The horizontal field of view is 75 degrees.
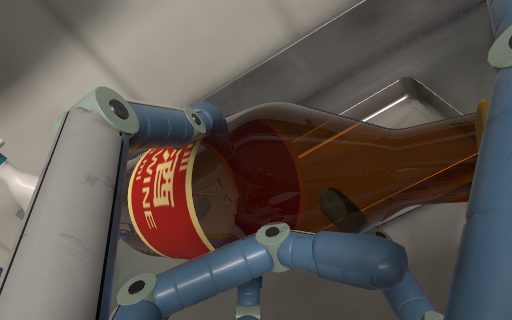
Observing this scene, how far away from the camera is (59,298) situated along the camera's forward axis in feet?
0.141

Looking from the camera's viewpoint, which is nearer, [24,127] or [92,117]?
[92,117]

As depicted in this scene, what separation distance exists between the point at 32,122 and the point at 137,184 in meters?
0.586

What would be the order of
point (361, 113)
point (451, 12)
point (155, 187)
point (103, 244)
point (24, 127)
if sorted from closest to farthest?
point (103, 244), point (155, 187), point (361, 113), point (451, 12), point (24, 127)

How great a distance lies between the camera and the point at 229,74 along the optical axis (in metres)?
0.563

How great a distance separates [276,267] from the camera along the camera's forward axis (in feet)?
0.379

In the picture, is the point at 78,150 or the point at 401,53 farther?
the point at 401,53

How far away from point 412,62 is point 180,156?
0.411m

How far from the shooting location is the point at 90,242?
51 millimetres

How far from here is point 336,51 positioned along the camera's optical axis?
512mm

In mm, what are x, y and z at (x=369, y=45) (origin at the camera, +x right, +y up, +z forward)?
(171, 172, 504)

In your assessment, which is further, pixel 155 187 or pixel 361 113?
pixel 361 113

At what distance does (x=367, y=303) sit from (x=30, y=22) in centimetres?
60.7

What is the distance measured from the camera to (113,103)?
79mm

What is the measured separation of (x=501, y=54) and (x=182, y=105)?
0.574 meters

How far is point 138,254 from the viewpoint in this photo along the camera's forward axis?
0.509 m

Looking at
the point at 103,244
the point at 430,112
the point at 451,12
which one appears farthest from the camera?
the point at 451,12

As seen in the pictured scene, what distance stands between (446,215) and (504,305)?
0.270 meters

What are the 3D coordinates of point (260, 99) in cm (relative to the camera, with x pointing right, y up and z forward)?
(0.8, 10.2, 56.6)

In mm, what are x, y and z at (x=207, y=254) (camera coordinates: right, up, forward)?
(-17, -33, 116)

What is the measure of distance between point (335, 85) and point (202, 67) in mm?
220

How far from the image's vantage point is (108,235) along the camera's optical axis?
0.181 ft

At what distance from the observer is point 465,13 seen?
1.534 ft
